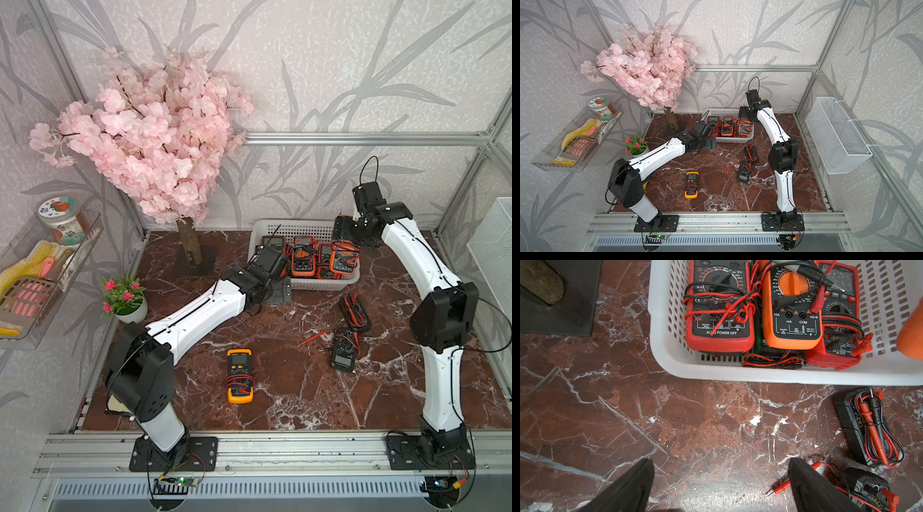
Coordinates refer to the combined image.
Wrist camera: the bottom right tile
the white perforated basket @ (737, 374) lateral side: right
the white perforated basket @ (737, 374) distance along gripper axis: 0.07 m
